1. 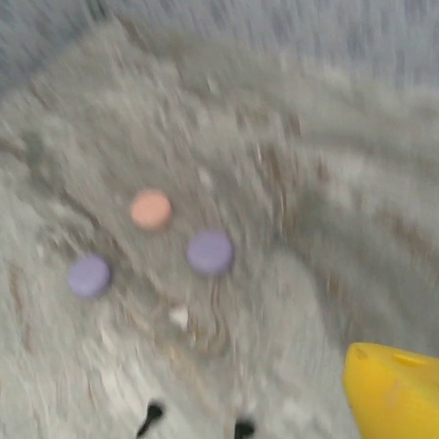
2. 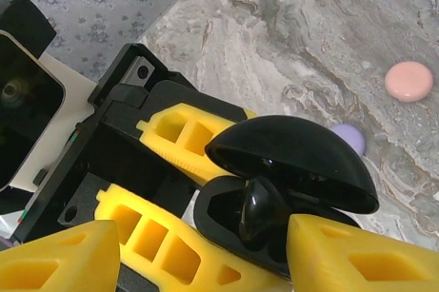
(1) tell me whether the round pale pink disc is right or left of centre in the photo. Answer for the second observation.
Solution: right
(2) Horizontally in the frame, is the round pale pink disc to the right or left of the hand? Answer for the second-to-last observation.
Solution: left
